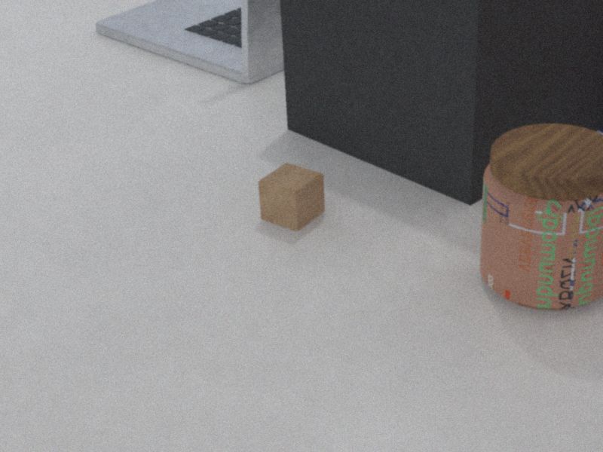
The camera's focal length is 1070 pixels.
(1) In this image, which is closer: the surface at <601, 217> or the surface at <194, 93>?
Solution: Looking at the surface at <601, 217> and the surface at <194, 93>, the camera sits closer to the surface at <601, 217>.
(2) What's the distance to the jar near <544, 217> from the camera position?
Solution: Measured from the camera, the jar near <544, 217> is 64.0 centimetres away.
(3) For this image, determine the depth of the cube near <292, 196>.
Solution: In this image, the depth of the cube near <292, 196> is roughly 76.3 centimetres.
(4) Range to the surface at <547, 30>?
Solution: The surface at <547, 30> sits 78.8 centimetres from the camera.
(5) How far off is the surface at <121, 41> from whoever took this picture?
Solution: The surface at <121, 41> has a depth from the camera of 112.7 centimetres.
(6) Give the depth of the surface at <552, 406> relative to the camera.
Solution: The estimated depth of the surface at <552, 406> from the camera is 60.2 centimetres.
(7) From the camera's viewpoint, is the surface at <383, 19> closer in than the surface at <258, 62>? Write 1 for yes and 0 for no.
Solution: 1
